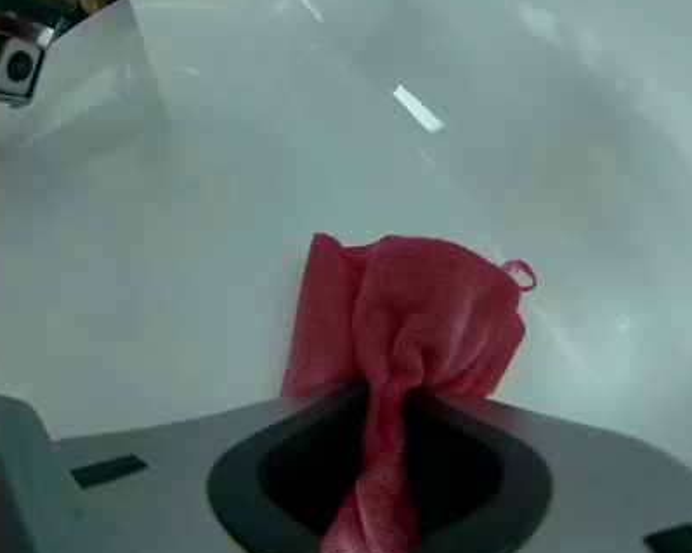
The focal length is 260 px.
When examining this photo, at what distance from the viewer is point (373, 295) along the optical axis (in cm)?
10.6

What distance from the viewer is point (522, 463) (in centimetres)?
4.9

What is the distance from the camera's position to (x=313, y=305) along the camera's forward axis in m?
0.118

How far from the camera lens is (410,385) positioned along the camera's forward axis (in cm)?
10.1

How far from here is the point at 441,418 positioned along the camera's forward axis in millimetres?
82

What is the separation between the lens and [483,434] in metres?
0.066

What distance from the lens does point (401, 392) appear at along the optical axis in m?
0.102

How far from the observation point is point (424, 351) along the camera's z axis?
0.102 metres

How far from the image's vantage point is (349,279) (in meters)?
0.115
